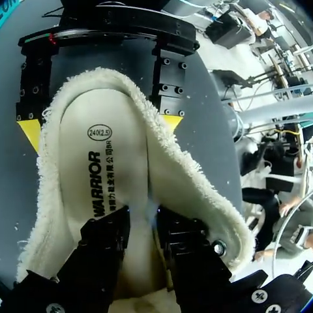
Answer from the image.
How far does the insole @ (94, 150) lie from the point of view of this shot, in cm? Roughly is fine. 9
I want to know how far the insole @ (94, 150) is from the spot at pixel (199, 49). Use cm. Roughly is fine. 179
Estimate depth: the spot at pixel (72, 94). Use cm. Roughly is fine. 8
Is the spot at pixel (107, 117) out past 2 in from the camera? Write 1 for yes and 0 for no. 1
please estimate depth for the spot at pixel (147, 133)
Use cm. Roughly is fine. 10
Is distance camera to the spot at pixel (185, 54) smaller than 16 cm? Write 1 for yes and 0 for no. 1
